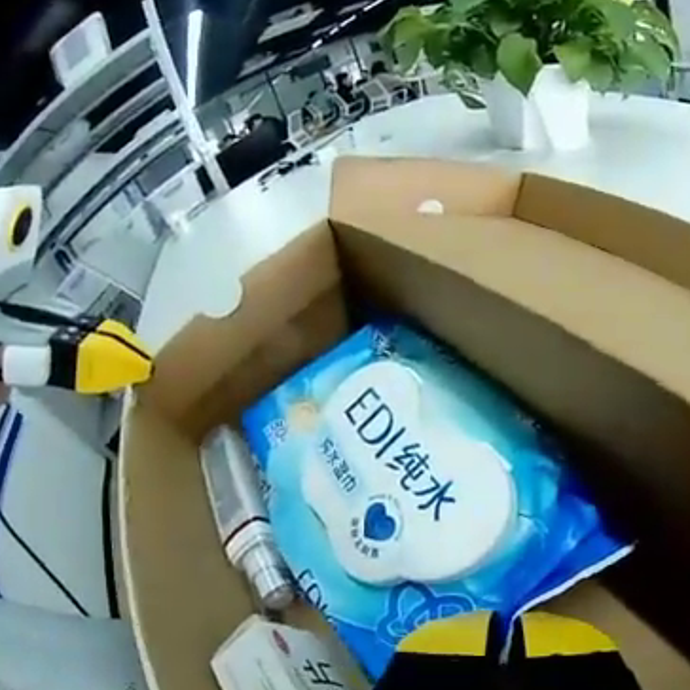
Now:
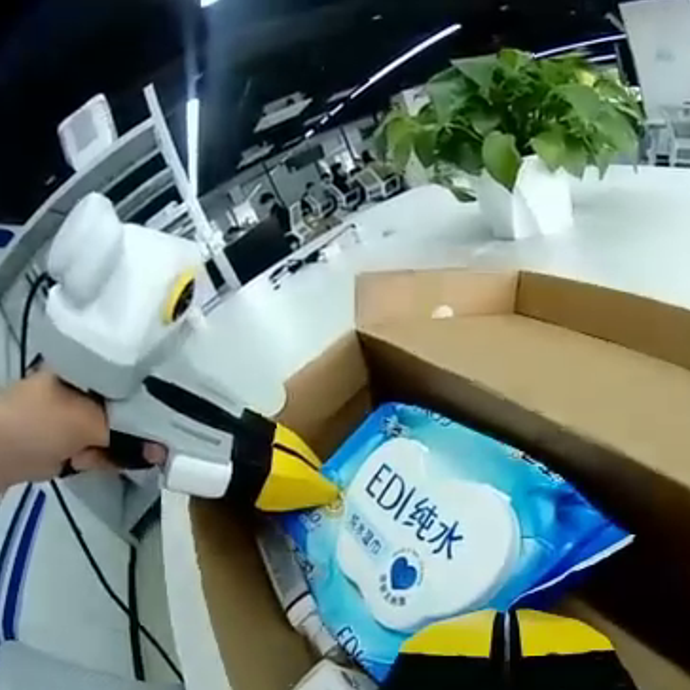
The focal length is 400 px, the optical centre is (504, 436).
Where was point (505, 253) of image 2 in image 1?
[510, 161]
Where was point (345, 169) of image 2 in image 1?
[351, 79]
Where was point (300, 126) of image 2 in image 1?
[308, 36]
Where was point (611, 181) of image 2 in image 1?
[634, 105]
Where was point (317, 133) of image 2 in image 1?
[325, 43]
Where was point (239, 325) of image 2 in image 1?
[220, 226]
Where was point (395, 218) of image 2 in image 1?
[395, 123]
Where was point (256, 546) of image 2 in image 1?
[199, 458]
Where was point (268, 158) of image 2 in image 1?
[271, 67]
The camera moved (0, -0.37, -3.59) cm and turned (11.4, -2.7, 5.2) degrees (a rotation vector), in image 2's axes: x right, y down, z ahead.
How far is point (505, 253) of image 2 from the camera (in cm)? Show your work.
In image 1: (510, 161)
Lens distortion: too large to triangulate
Estimated depth: about 52.3 cm
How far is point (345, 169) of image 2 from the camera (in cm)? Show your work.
In image 1: (351, 79)
Lens distortion: too large to triangulate
Estimated depth: about 480.8 cm
